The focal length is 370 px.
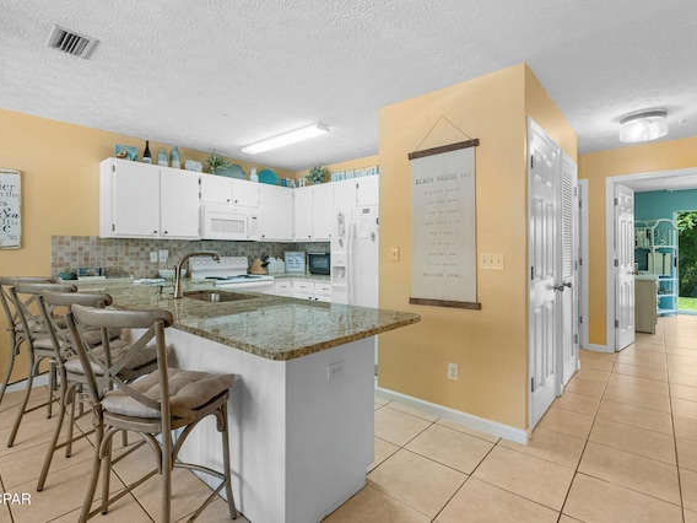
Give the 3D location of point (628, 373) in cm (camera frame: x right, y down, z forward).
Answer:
(278, 112, 376)

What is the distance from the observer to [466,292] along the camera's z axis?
8.61ft

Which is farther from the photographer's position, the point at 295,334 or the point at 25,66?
the point at 25,66

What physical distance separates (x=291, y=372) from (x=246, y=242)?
381 cm

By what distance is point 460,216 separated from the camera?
265cm

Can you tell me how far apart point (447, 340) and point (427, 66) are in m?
1.90

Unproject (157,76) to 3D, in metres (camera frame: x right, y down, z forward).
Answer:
(-1.35, -1.30, 2.54)

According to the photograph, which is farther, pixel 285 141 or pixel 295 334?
pixel 285 141

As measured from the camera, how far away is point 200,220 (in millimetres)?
4137

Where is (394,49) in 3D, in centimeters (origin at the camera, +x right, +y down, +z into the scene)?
(28, -129, 225)

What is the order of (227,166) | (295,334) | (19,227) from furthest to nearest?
(227,166) > (19,227) > (295,334)

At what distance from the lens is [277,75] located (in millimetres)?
2551

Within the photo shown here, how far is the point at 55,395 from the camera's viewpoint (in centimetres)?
296

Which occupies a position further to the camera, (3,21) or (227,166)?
(227,166)

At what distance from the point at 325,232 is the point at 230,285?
1.42 metres

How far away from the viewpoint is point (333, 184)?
15.4 ft

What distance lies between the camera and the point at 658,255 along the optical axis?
701 cm

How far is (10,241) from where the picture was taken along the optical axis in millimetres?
3082

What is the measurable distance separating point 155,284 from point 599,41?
3.79 m

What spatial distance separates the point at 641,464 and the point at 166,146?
4868mm

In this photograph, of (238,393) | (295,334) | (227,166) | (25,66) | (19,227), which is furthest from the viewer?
(227,166)

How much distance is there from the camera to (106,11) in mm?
1850

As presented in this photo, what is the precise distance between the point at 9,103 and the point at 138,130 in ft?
3.18
